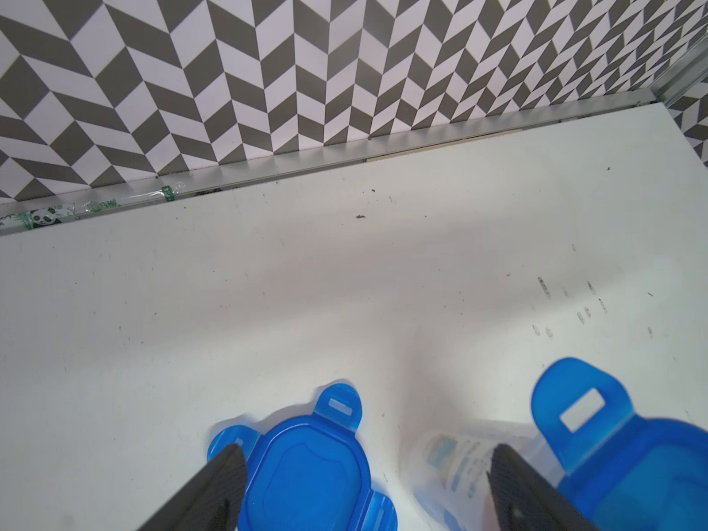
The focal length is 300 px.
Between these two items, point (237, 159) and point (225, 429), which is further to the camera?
point (237, 159)

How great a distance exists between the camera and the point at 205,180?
27.3cm

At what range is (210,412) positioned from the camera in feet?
0.658

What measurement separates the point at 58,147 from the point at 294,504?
0.944 feet

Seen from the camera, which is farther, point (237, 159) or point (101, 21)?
point (237, 159)

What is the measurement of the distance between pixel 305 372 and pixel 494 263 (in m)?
0.198

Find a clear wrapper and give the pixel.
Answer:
[40, 219]

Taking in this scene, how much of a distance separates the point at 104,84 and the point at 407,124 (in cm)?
25.3

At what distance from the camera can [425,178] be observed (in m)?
0.311

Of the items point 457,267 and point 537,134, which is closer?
point 457,267

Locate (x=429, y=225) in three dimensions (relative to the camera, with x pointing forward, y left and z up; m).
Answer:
(0.288, -0.074, 0.035)

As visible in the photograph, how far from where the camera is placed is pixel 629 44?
348mm

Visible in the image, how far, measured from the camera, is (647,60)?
0.383 meters

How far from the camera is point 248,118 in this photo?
0.254 metres

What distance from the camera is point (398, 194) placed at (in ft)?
0.975

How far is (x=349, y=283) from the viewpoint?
9.94 inches

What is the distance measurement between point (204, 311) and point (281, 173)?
139 mm

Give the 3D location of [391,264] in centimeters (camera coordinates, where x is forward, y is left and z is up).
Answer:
(26.6, -3.5, -0.1)
